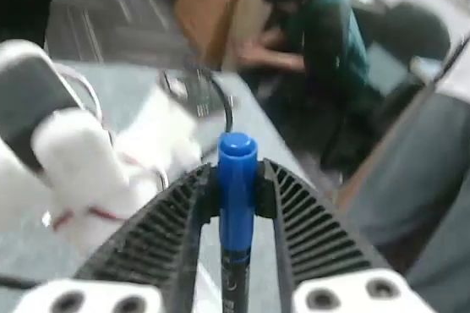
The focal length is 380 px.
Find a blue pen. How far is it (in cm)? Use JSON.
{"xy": [237, 164], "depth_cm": 12.1}
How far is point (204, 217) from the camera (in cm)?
11.8
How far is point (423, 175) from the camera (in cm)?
76.5
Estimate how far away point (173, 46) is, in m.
1.963
